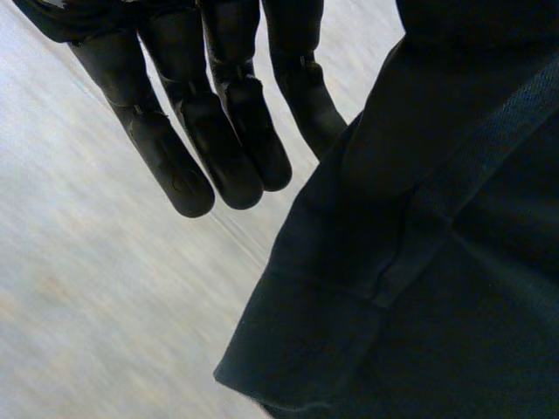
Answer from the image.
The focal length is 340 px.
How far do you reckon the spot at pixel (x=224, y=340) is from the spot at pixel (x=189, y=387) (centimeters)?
Around 8 cm.
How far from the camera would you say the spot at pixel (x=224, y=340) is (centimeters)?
Around 56 cm.
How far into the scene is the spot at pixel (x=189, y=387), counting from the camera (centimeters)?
Around 53 cm.
